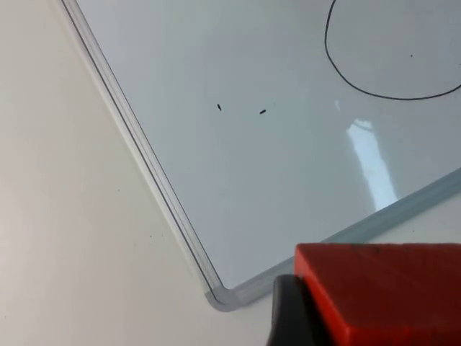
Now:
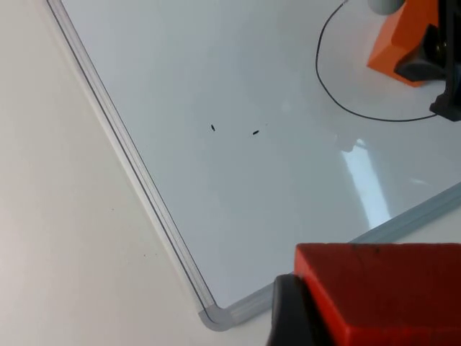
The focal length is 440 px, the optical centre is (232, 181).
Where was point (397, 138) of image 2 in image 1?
[407, 117]
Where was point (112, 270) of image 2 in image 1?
[119, 252]
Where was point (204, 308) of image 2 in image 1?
[210, 289]
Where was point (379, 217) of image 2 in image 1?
[385, 198]
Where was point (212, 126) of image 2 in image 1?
[218, 106]
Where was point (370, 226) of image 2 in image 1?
[376, 207]
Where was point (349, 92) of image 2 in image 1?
[358, 71]
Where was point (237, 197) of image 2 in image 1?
[243, 179]
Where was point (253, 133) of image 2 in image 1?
[260, 113]
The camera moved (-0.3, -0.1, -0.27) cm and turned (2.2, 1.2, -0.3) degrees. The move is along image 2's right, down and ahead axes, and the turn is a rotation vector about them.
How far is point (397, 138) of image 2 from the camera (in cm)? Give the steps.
In image 1: (407, 117)
Lens distortion: small
Without the rotation = (407, 117) rotated by (-2.2, -1.2, 0.3) degrees = (396, 135)
Parallax in y = 135 - 138 = -3 px, too small to triangulate
Depth by eye: about 39.9 cm
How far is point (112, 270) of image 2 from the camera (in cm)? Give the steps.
In image 1: (119, 252)
Lens distortion: small
Without the rotation = (119, 252) rotated by (-2.2, -1.2, 0.3) degrees = (108, 269)
Parallax in x = 108 - 112 = -4 px, too small to triangulate
Depth by eye: about 38.5 cm
